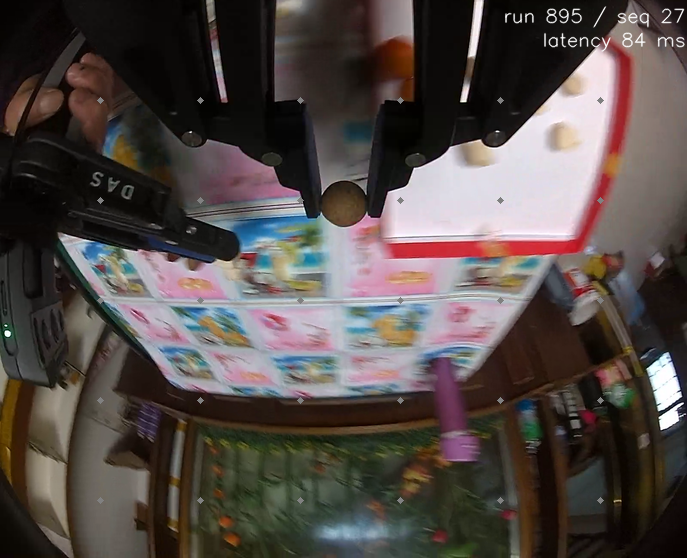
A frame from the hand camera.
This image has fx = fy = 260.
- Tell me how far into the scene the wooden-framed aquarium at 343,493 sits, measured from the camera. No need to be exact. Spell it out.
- Ninety-seven centimetres
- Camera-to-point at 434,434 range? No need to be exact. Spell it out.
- One hundred ten centimetres
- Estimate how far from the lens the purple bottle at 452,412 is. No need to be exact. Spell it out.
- Forty-two centimetres
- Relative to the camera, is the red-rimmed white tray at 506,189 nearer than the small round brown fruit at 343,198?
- Nope
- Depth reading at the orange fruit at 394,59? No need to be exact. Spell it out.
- Thirteen centimetres
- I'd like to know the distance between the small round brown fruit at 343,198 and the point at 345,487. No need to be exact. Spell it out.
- One hundred thirty-nine centimetres
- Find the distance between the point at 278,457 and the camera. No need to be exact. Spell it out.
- One hundred eleven centimetres
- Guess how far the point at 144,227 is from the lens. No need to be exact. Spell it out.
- Nine centimetres
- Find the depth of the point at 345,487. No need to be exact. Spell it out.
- Ninety-nine centimetres
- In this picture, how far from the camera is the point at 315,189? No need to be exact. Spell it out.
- Ten centimetres
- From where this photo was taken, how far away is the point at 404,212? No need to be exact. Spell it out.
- Twenty-five centimetres
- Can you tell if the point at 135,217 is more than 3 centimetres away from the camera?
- Yep
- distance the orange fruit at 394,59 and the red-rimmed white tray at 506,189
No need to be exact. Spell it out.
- Seventeen centimetres
